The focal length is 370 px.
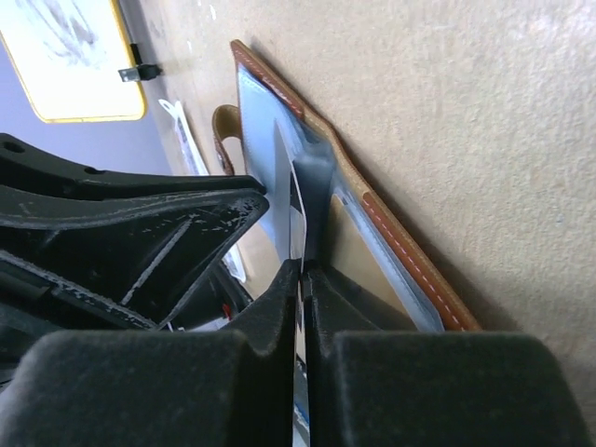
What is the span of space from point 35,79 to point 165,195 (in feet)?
1.42

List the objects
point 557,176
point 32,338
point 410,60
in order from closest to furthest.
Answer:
point 557,176 → point 410,60 → point 32,338

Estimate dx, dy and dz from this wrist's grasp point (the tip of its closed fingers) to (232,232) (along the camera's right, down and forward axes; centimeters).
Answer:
(-3.3, -1.4, 2.5)

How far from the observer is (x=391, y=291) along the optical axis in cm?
10.8

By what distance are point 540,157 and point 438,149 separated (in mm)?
24

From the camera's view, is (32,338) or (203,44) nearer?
(32,338)

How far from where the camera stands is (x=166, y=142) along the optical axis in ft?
1.90

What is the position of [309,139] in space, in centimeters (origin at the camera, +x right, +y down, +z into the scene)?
(0.2, -3.0, 12.1)

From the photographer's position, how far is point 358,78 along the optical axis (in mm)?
101

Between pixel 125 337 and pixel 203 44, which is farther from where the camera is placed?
pixel 203 44

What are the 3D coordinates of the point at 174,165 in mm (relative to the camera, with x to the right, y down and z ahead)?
(-207, -101, 584)

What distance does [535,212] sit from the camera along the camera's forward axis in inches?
2.69

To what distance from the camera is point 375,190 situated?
0.370ft

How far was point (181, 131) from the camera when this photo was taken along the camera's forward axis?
1.183 ft

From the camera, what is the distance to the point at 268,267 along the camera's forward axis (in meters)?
0.27

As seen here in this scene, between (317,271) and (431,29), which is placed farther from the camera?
(317,271)

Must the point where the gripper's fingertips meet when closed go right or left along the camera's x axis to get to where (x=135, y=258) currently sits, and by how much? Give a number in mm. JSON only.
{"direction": "left", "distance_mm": 75}

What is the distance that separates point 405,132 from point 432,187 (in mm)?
15

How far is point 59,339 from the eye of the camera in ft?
0.11

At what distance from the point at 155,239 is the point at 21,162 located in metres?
0.07

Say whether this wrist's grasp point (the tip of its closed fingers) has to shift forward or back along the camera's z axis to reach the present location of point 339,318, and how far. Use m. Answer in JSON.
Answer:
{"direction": "back", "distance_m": 0.064}

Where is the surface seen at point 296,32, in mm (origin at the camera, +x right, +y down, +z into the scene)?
(-3, -66, 121)

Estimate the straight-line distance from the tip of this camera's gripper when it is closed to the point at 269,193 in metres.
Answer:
0.04

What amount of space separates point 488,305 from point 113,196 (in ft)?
0.53

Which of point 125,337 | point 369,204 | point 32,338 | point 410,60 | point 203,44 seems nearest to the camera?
point 125,337

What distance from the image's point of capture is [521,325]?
0.08m

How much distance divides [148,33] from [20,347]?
33.6cm
